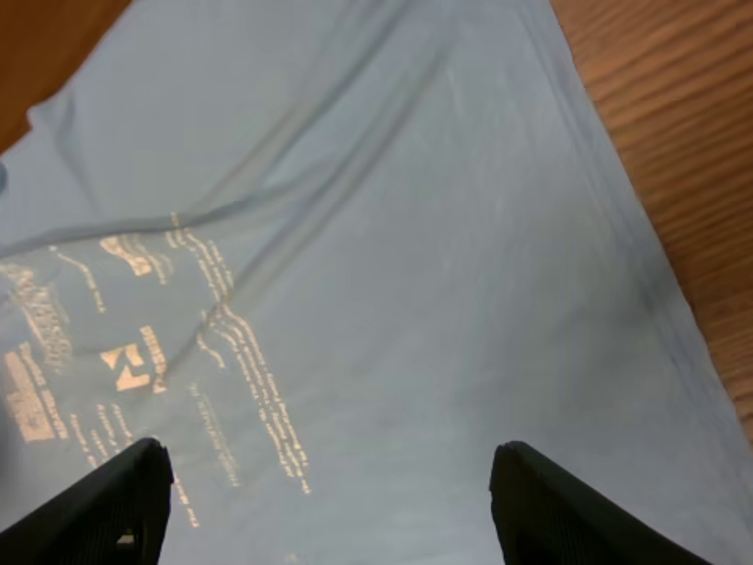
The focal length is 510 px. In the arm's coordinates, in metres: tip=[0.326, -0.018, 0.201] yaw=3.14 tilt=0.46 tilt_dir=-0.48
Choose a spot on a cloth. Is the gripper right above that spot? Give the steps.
Cloth: pixel (300, 264)
Where the gripper would land: (484, 267)
Gap right in the picture ≈ -0.115 m
Gap up in the picture ≈ -0.008 m
Picture right, in the arm's axes = (cos(yaw), sin(yaw)) = (cos(3.14), sin(3.14)) = (-1.000, 0.002)
Picture up, in the arm's axes = (-sin(yaw), cos(yaw)) = (-0.002, -1.000)
Move = gap right * picture right + gap up * picture up = -0.115 * (-1.000, 0.002) + (-0.008) * (-0.002, -1.000) = (0.115, 0.008) m
Target = tip + move = (0.326, -0.018) + (0.115, 0.008) = (0.441, -0.010) m
Distance to move = sqrt(0.115^2 + 0.008^2) = 0.115 m
Lined up (within 0.02 m)? 0.115 >= 0.02, so no
